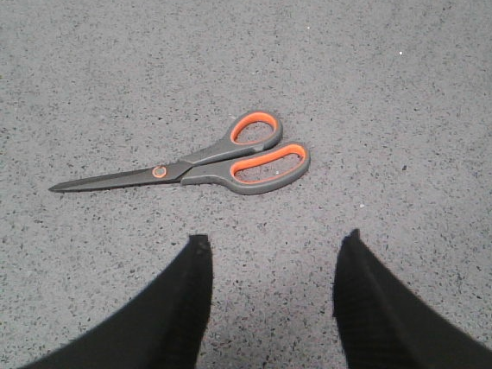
Operator: Which way should I jog the tool to line it up with the scissors, left or right?
Robot: Left
Operator: What's the along-axis gap between the gripper tips and the scissors? Use mm. No need to be exact. Spell it out.
Robot: Two hundred fourteen millimetres
